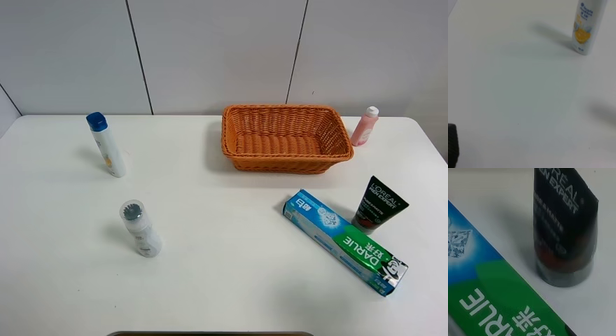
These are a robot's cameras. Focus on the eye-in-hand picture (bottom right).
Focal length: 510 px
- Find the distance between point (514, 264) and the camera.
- 43.0 centimeters
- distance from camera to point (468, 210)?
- 46.1 centimeters
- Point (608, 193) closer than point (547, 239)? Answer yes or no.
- no
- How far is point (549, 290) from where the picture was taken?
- 41.5 centimeters
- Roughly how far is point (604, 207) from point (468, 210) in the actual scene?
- 12.2 centimeters
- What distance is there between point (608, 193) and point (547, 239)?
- 11.6 centimeters
